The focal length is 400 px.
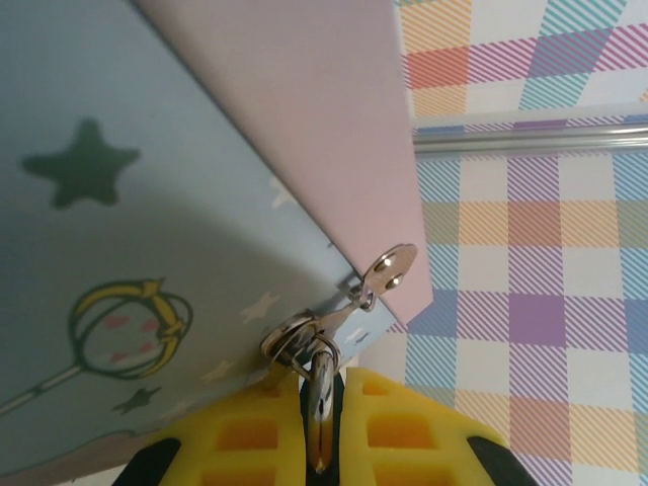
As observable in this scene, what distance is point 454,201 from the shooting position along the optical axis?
787 millimetres

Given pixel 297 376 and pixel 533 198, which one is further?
pixel 533 198

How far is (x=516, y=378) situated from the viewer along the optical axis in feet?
2.21

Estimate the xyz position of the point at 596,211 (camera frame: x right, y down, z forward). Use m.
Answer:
(0.499, -0.059, 0.704)

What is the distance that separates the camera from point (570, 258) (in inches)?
27.40

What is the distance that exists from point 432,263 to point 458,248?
0.06 meters

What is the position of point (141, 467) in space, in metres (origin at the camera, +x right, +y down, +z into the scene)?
(-0.024, 0.031, 0.054)

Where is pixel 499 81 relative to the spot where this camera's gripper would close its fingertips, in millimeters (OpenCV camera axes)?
(288, -294, 535)

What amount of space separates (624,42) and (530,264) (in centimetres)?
36.1

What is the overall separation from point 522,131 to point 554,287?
29.5 cm

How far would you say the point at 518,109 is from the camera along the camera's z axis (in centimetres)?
69.6

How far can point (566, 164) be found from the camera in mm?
741

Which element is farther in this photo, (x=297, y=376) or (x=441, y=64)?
(x=441, y=64)

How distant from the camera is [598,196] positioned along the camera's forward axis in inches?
27.91

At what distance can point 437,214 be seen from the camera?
79.1 centimetres

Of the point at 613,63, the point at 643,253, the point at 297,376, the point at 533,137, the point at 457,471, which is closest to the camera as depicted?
the point at 457,471

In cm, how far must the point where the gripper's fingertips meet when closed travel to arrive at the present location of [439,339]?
68.6

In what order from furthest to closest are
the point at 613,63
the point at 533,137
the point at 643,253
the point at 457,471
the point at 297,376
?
the point at 533,137
the point at 643,253
the point at 613,63
the point at 297,376
the point at 457,471

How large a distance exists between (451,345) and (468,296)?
3.80 inches

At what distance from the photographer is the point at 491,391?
26.73 inches

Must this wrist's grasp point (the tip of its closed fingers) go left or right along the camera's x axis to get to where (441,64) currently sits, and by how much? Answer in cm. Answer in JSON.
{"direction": "right", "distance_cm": 18.8}

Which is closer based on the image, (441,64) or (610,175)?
(441,64)

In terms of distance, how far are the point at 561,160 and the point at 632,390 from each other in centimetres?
41.0

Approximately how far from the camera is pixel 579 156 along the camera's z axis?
73.7 cm

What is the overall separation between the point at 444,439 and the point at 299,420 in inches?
0.93

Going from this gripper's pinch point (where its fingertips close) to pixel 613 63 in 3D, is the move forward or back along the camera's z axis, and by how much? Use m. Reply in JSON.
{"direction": "forward", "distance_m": 0.475}

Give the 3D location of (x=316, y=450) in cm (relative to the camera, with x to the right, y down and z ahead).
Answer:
(0.0, 3.3, 6.2)
